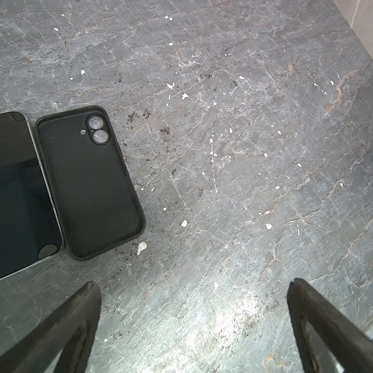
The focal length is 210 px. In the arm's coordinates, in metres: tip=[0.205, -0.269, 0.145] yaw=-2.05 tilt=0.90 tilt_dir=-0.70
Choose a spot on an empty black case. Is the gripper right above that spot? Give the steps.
Empty black case: at (91, 180)
Where the gripper would land: (157, 284)
Offset right in the picture ≈ -0.078 m
Offset up in the picture ≈ 0.096 m
Picture right, in the arm's axes = (cos(yaw), sin(yaw)) = (cos(-2.05), sin(-2.05)) = (-0.461, -0.887)
Picture up, in the arm's axes = (-sin(yaw), cos(yaw)) = (0.887, -0.461)
Move = offset right × picture right + offset up × picture up = -0.078 × (-0.461, -0.887) + 0.096 × (0.887, -0.461) = (0.121, 0.025) m
Goal = tip + move = (0.205, -0.269) + (0.121, 0.025) = (0.326, -0.244) m
Distance to move = √(0.121² + 0.025²) = 0.124 m
Lined up (within 0.02 m)? 0.124 ≥ 0.02, so no
